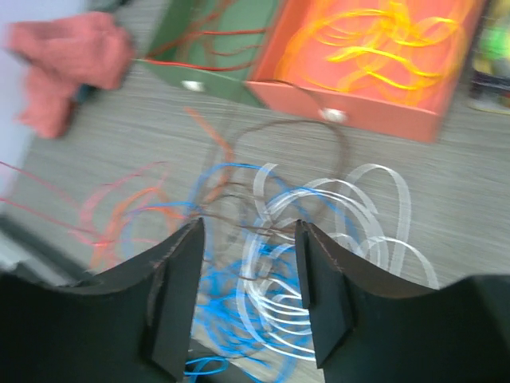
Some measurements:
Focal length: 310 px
the green tray at x=247, y=13 distance (gripper tips) (cm): 39
the orange tray at x=367, y=112 offset from the fingertips along pointing direction (cm): 16
the orange tray at x=367, y=112 side-to-side offset relative to the gripper (cm; count left as positive): -10
